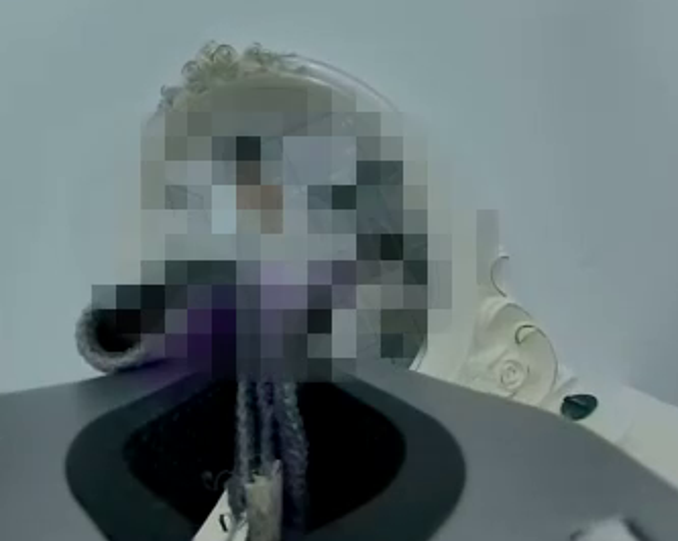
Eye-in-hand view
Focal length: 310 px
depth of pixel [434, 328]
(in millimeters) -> Approx. 463 millimeters
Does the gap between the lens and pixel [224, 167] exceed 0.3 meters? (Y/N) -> Y
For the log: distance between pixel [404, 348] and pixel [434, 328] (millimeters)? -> Approx. 54 millimeters
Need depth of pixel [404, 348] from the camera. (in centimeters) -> Approx. 47.5 centimeters
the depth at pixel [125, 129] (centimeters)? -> Approx. 43.0 centimeters
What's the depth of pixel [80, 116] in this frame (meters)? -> Approx. 0.429 meters
